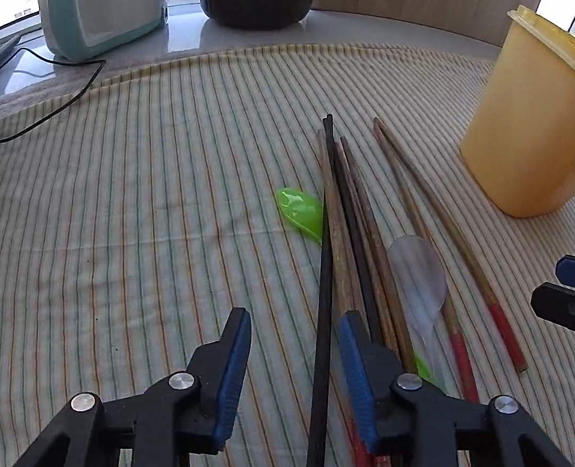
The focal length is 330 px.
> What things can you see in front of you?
I can see several chopsticks, a green spoon, a clear or greyish spoon, a yellowish container, a teal object, a dark rounded object and a dark cable on a striped surface, along with my black gripper fingers.
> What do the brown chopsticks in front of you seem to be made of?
Painted or varnished wood
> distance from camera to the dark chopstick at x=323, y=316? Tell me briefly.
I'd estimate 0.16 m.
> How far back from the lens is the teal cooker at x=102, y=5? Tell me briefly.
About 0.25 m from the camera.
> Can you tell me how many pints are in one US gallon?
Eight pints
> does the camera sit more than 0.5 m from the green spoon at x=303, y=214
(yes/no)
no
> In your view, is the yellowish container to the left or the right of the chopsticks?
Right
